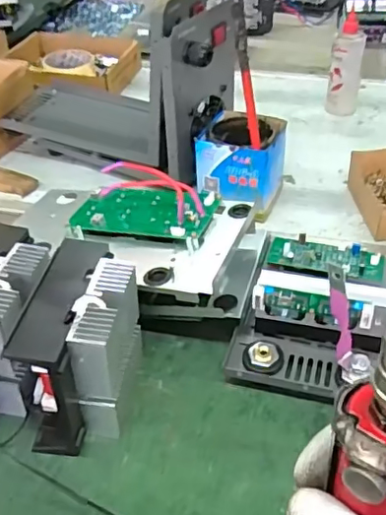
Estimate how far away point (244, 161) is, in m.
0.69
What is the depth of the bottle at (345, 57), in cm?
93.6
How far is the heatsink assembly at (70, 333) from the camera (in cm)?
48.0
